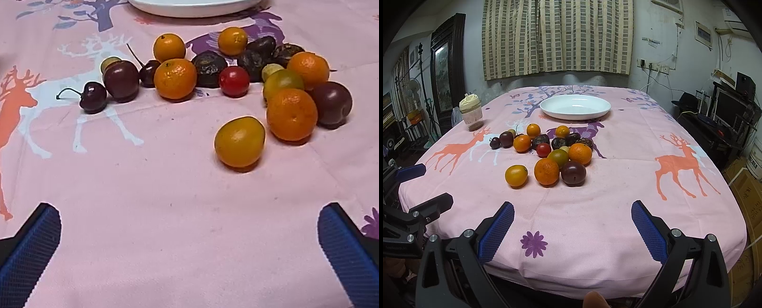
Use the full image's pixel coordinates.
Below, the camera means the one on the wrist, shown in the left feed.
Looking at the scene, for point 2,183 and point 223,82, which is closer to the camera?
point 2,183

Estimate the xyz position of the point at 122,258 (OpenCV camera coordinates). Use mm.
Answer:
(-43, 69, 194)

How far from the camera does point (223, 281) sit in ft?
0.582

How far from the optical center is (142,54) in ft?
1.233

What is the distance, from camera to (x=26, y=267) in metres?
0.084

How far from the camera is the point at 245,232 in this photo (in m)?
0.201

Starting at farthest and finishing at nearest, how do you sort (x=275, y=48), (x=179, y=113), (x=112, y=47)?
1. (x=112, y=47)
2. (x=275, y=48)
3. (x=179, y=113)

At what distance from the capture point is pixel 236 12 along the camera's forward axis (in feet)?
1.472

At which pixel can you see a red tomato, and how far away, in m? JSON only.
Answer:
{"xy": [233, 80], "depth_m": 0.297}

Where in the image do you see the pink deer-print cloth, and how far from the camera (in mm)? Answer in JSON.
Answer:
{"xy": [141, 217], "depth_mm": 219}

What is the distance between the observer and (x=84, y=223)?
21.7 centimetres

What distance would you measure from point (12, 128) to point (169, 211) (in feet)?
0.648

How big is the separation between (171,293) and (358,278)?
122 millimetres

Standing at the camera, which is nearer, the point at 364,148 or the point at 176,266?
the point at 176,266

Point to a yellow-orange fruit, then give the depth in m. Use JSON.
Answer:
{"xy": [239, 141], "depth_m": 0.231}

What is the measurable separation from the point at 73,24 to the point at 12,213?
0.351 metres

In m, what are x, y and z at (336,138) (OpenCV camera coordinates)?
(0.131, -0.012, 0.259)

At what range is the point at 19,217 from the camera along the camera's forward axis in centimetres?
22.2

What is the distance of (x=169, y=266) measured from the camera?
0.188 meters

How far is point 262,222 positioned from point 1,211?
0.669ft
